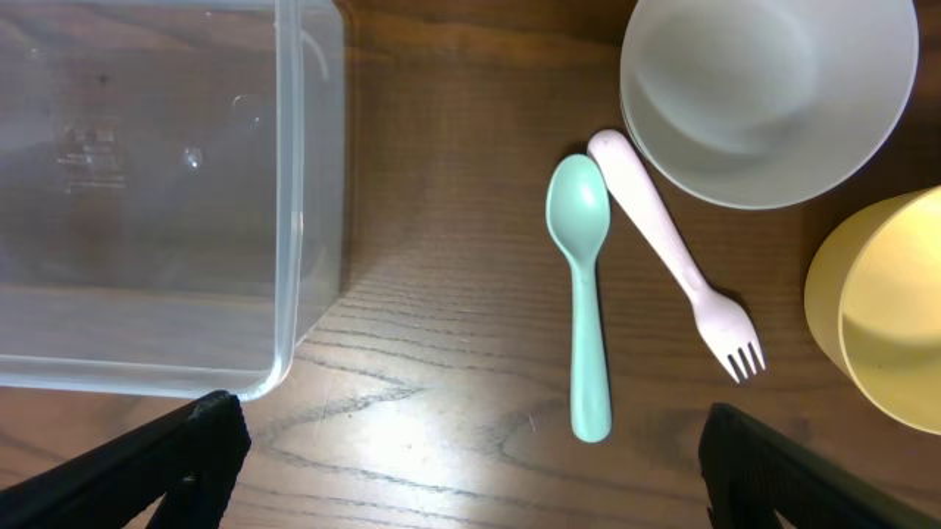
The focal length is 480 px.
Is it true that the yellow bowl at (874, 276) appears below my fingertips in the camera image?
no

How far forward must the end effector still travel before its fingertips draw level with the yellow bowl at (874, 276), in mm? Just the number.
154

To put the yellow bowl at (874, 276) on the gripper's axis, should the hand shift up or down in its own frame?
down

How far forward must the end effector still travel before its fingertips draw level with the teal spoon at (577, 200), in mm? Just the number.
171

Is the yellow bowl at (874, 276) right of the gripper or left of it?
right

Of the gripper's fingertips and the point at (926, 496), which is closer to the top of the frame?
the gripper's fingertips

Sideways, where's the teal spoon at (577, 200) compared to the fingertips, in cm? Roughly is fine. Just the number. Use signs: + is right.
6

